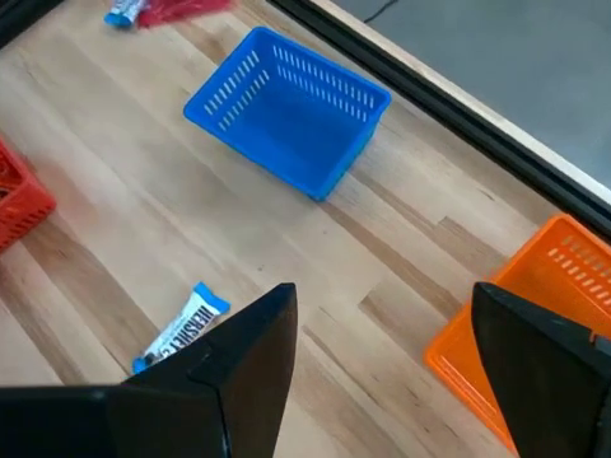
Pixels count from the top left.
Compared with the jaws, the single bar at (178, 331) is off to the left.
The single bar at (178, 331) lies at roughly 34.7 centimetres from the camera.
